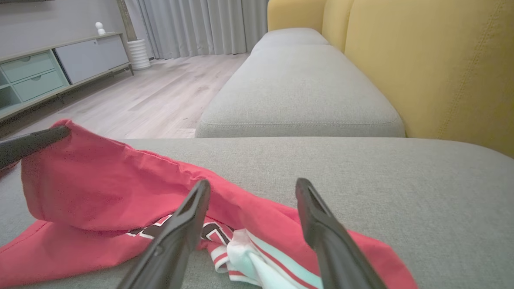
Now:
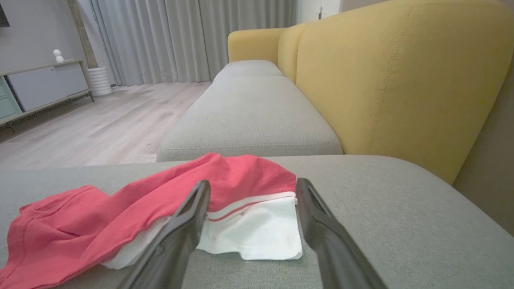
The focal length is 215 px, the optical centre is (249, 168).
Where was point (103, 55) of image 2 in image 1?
[142, 27]
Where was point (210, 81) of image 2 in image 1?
[247, 53]
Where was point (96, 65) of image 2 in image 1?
[135, 37]
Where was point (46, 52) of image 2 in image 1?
[88, 25]
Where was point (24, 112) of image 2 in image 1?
[71, 84]
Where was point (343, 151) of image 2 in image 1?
[406, 133]
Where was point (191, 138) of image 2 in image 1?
[231, 113]
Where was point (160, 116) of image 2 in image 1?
[197, 90]
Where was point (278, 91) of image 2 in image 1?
[326, 62]
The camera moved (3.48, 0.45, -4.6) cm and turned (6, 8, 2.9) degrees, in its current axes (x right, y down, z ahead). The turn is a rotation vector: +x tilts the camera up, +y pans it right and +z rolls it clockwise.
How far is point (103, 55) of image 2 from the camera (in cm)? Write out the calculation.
In image 1: (142, 27)
Lens distortion: small
With the camera's turn undone = (142, 27) rotated by (-6, -8, -2.9) degrees = (103, 53)
Shift in y = 53 - 55 = -2 px, too small to triangulate
Depth ~ 318.8 cm
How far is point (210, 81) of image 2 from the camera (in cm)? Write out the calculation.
In image 1: (247, 53)
Lens distortion: small
With the camera's turn undone = (247, 53) rotated by (-6, -8, -2.9) degrees = (212, 80)
Shift in x = 212 - 210 = 2 px, too small to triangulate
Depth ~ 342.7 cm
